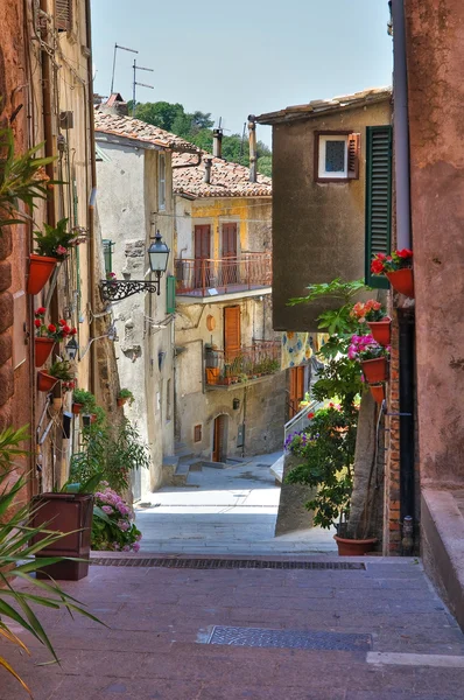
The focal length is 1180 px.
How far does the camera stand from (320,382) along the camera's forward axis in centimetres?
1466

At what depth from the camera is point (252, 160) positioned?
41.8 meters

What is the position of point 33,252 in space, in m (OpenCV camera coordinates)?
(-1.88, -0.92, 11.16)

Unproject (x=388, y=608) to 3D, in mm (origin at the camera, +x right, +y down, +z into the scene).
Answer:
(956, 1574, 7207)

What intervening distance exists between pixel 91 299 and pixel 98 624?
1264 centimetres

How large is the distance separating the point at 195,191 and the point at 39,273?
88.1 ft

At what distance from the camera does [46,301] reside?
1231cm

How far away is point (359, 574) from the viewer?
27.7 feet

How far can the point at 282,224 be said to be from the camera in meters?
17.0

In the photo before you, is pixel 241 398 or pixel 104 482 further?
pixel 241 398

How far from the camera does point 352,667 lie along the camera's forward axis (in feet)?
18.3

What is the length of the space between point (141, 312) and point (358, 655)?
968 inches

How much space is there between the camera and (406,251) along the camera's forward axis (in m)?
9.68

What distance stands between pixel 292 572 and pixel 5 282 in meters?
3.04

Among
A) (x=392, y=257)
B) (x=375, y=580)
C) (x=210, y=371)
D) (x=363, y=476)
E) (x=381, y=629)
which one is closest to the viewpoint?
(x=381, y=629)

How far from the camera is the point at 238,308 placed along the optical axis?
4053 centimetres

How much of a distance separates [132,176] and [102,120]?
2.12m

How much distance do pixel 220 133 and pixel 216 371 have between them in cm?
993

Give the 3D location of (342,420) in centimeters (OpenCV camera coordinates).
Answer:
(143, 91, 1531)

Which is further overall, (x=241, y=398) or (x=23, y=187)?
(x=241, y=398)

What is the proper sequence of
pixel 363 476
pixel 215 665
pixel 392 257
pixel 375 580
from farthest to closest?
pixel 363 476, pixel 392 257, pixel 375 580, pixel 215 665

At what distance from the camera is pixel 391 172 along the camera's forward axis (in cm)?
1257

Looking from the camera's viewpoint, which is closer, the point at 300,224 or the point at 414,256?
the point at 414,256
